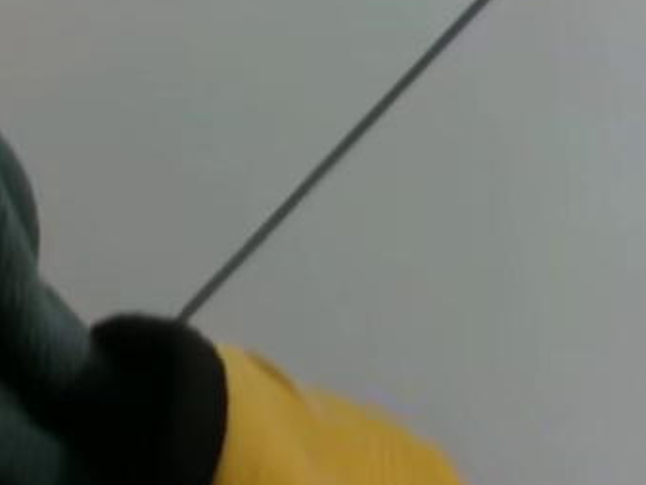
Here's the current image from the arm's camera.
Between the surface at [298, 296] and the surface at [451, 175], the distance is 3 inches.
From the viewpoint of this photo, the surface at [451, 96] is 16 inches away.
In the real scene, the surface at [553, 137] and the surface at [232, 18] are separated by 5 inches, point to point.
In this image, the depth of the surface at [299, 161] is roughly 15 inches.
The actual distance between the surface at [299, 161] and the surface at [512, 278] is close to 4 inches.
